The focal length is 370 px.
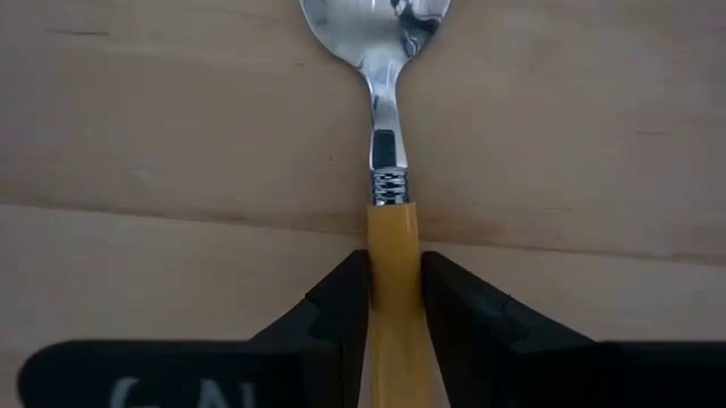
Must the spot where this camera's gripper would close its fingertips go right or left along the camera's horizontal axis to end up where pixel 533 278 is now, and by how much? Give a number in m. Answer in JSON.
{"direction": "right", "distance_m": 0.041}

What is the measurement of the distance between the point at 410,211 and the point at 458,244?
0.070 feet

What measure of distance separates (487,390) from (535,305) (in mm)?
56

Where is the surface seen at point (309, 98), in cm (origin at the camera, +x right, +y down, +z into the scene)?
(-1.6, -3.1, 10.6)

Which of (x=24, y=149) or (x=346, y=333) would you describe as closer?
(x=346, y=333)

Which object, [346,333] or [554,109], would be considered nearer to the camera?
[346,333]

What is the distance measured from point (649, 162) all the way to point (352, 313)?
3.88 inches

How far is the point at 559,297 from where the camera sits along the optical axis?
11.2 cm

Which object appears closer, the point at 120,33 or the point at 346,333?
the point at 346,333

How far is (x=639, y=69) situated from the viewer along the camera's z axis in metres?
0.10

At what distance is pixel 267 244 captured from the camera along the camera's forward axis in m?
0.11

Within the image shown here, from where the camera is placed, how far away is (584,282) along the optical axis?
0.11 m

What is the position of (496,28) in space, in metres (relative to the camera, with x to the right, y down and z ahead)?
(0.036, -0.050, 0.102)

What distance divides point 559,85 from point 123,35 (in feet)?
0.41

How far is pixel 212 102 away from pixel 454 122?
0.07m

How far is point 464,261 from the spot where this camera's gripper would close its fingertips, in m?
0.02

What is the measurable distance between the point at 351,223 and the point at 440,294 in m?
0.04

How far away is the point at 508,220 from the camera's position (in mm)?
109

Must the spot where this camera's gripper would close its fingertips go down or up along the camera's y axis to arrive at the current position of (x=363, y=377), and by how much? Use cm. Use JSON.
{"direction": "down", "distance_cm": 3.4}

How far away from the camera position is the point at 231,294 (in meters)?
0.11

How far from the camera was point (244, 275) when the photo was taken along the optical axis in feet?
0.37

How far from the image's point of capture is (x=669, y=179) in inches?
4.20

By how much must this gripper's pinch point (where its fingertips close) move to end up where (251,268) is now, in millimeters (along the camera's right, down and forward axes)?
(-45, 0, 3)

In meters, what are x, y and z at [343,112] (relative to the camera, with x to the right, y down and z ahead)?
(-0.007, -0.027, 0.106)

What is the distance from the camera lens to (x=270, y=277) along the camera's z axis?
0.371 feet
